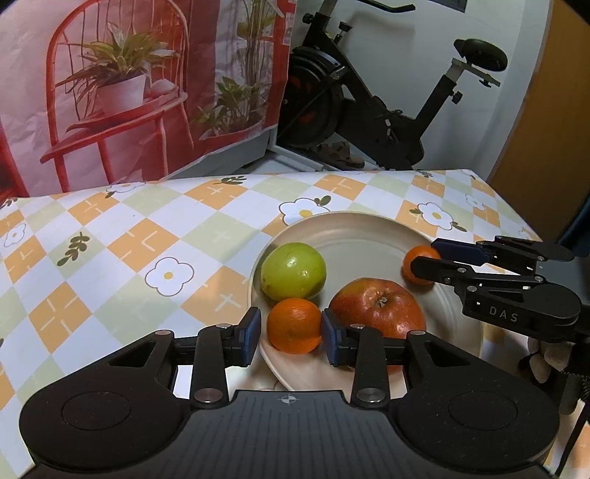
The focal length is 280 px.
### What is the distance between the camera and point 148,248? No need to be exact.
Approx. 24 centimeters

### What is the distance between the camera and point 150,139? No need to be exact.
Approx. 66 centimeters

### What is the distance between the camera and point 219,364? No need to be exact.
Approx. 8 centimeters

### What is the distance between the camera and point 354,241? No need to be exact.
Approx. 26 centimeters

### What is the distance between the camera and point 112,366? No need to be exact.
Approx. 6 centimeters

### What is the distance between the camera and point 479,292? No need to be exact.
Approx. 14 centimeters

